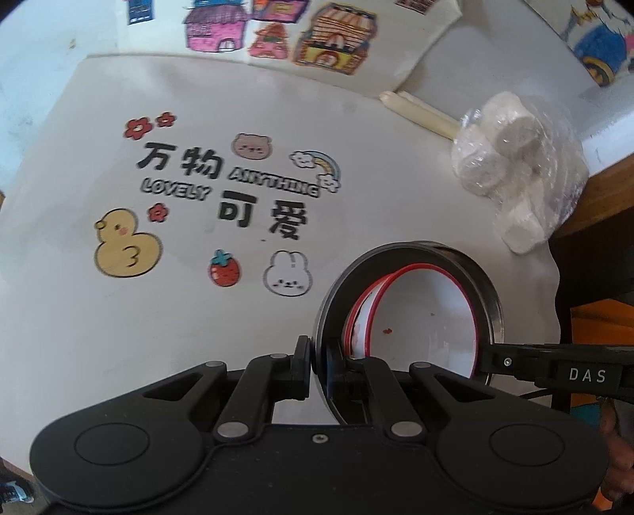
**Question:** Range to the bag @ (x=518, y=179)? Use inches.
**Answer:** Approx. 12.0 inches

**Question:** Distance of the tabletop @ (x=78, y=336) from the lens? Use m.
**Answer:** Approx. 0.182 metres

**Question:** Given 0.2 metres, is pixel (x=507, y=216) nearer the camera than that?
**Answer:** No

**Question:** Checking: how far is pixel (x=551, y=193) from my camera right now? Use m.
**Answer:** Approx. 0.267 metres

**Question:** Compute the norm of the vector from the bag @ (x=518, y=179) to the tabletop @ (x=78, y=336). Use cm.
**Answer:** Approx. 50.3 centimetres

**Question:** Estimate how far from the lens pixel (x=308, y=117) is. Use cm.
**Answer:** Approx. 30.5 centimetres

